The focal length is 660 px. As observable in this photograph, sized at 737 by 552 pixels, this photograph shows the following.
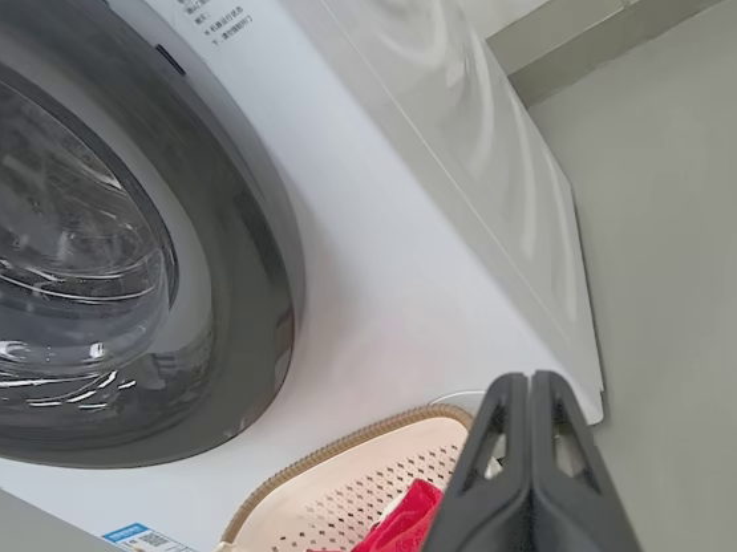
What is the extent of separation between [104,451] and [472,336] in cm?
33.4

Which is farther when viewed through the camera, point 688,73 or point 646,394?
point 688,73

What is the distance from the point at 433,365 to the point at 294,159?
204 millimetres

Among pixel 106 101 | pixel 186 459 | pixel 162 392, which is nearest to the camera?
pixel 106 101

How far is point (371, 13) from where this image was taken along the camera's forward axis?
0.482m

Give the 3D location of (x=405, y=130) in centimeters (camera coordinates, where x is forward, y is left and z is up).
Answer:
(44.7, -2.5, 9.8)

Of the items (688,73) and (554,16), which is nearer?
(688,73)

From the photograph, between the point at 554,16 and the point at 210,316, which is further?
the point at 554,16

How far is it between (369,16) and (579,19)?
729 millimetres

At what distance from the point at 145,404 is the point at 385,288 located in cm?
22.3

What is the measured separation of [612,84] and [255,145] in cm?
76.5

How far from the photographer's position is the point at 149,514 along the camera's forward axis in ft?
2.426

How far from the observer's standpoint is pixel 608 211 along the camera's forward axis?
0.785 metres

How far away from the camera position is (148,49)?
0.375m

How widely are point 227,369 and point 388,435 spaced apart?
0.154 meters

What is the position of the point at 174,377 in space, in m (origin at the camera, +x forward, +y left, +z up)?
(0.544, 0.146, -0.079)

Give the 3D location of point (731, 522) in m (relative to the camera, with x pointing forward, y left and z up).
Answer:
(0.436, -0.261, -0.181)

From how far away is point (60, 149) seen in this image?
1.604ft

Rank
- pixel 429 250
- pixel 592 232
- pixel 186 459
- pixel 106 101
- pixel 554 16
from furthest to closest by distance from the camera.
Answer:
pixel 554 16 > pixel 592 232 > pixel 186 459 > pixel 429 250 > pixel 106 101

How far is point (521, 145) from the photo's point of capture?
0.711 meters

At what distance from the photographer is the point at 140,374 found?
1.846ft

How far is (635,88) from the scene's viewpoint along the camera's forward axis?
93.9 cm

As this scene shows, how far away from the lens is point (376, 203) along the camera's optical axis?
44.5cm
